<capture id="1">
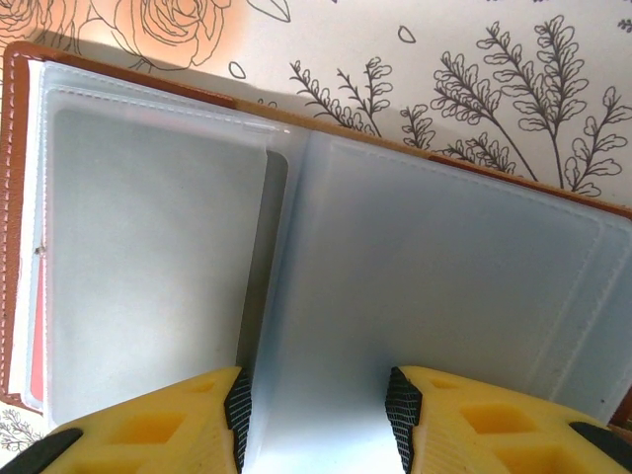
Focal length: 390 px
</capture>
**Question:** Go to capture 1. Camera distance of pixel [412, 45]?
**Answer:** About 7.9 cm.

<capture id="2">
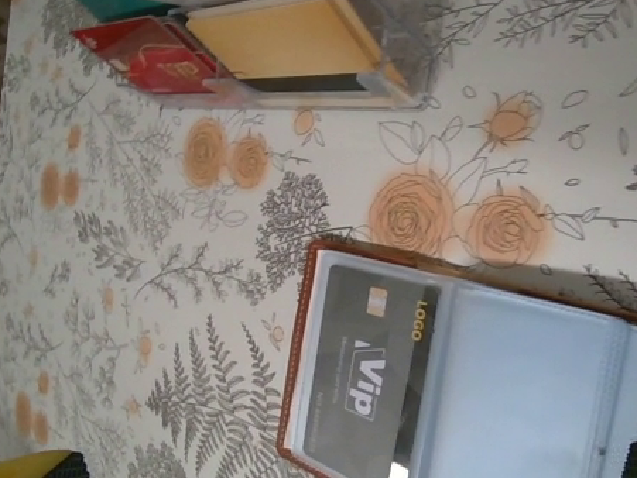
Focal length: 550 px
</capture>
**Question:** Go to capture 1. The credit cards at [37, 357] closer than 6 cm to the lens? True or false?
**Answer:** False.

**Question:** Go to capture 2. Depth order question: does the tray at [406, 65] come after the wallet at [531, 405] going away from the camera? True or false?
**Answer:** True.

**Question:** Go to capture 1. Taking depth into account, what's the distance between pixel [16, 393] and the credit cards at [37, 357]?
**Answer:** About 1.7 cm.

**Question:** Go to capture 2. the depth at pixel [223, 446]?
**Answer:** About 29.4 cm.

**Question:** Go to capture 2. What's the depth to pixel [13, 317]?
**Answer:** About 51.6 cm.

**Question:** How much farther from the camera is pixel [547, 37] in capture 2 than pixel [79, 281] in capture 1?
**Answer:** 9.2 cm.

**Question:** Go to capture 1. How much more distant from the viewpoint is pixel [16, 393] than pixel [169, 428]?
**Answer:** About 4.1 cm.

